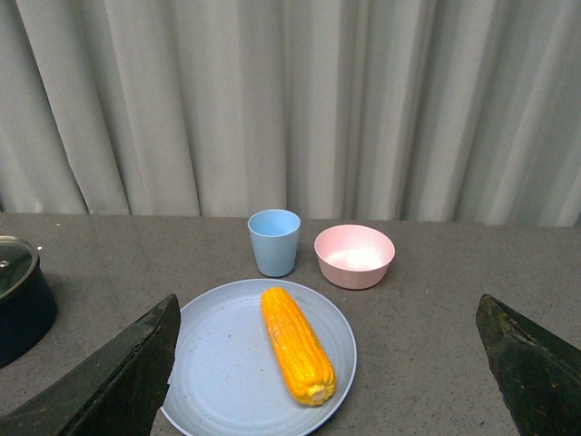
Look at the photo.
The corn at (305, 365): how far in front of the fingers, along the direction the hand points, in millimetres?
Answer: 164
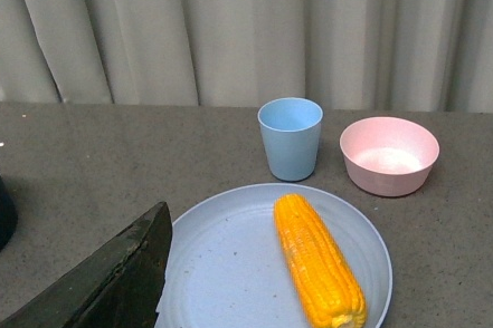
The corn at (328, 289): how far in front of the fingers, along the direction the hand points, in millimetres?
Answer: 163
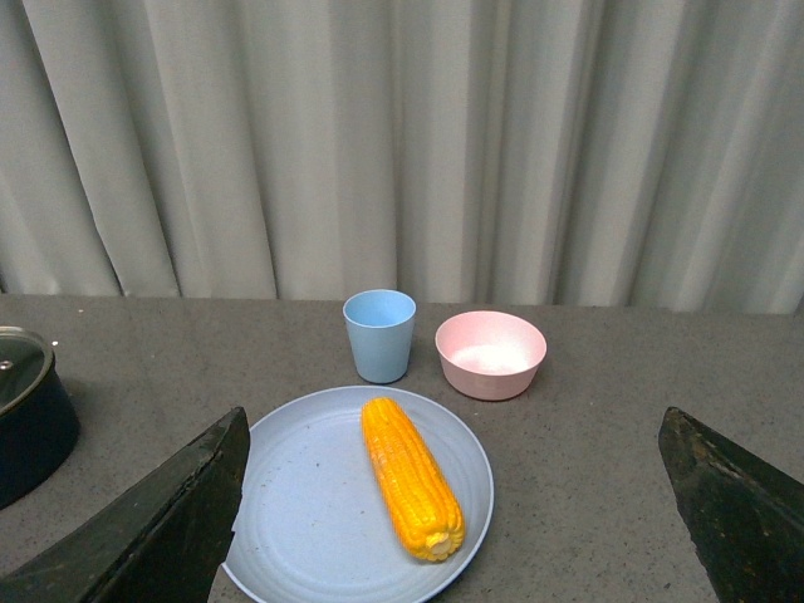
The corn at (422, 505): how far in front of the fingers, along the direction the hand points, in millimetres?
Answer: 164
